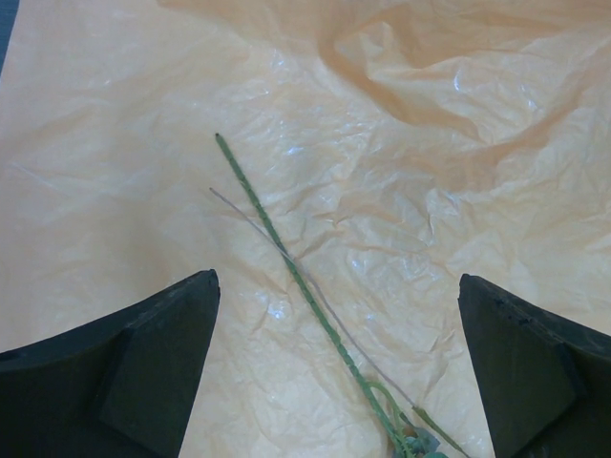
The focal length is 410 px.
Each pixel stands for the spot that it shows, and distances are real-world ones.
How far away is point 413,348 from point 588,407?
0.276 metres

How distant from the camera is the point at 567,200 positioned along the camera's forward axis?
0.316 m

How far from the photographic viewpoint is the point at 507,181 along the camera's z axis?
0.308 meters

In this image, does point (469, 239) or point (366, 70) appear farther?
point (469, 239)

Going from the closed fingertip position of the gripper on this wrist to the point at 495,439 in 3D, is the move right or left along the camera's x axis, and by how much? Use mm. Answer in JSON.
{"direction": "right", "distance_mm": 42}

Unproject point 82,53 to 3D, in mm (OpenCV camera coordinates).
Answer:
(-167, -133, 327)

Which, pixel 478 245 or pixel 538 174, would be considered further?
pixel 478 245

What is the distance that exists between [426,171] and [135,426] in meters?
0.285

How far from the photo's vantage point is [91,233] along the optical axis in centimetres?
31.9

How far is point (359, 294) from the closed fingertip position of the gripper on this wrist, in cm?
18.9

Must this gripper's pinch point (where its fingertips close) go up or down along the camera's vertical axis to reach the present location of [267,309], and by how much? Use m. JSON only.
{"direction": "down", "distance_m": 0.044}

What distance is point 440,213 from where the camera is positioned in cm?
32.1

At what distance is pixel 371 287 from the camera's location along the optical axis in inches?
13.06

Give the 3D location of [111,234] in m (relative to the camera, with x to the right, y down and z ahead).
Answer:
(-0.143, 0.004, 0.321)

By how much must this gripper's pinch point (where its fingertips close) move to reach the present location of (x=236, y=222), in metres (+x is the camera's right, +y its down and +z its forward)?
(-0.064, -0.024, 0.182)

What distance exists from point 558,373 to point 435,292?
0.871 ft

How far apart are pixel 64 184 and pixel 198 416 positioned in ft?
0.648

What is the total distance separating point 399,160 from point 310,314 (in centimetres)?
14.5

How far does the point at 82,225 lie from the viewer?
12.52 inches

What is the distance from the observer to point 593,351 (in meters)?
0.071

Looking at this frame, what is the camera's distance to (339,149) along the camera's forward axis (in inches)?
13.39

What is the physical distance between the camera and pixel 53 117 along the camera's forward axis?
322mm

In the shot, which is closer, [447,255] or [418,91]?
[418,91]

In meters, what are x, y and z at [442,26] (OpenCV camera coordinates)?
(0.091, -0.135, 0.266)

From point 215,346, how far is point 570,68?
0.344 metres
